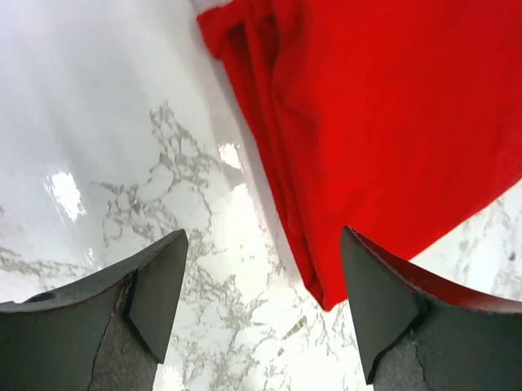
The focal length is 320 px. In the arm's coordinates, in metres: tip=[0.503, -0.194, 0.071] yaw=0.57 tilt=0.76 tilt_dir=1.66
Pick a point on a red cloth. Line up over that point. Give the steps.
Red cloth: pixel (381, 105)
Spot straight below the gripper: (227, 209)
Gap right in the image ≈ 0.089 m
Gap up in the image ≈ 0.062 m
Image right, in the arm's axes = (cos(yaw), sin(yaw)) = (cos(0.57), sin(0.57)) = (0.842, 0.540)
Image up, in the arm's axes = (-sin(yaw), cos(yaw)) = (-0.540, 0.842)
Move = gap right × image right + gap up × image up = 0.089 × (0.842, 0.540) + 0.062 × (-0.540, 0.842) = (0.041, 0.100) m
Goal = tip + move = (0.503, -0.194) + (0.041, 0.100) = (0.544, -0.094) m
Distance to move = √(0.041² + 0.100²) = 0.108 m
Lined up to begin with (within 0.02 m)? 0.108 ≥ 0.02, so no
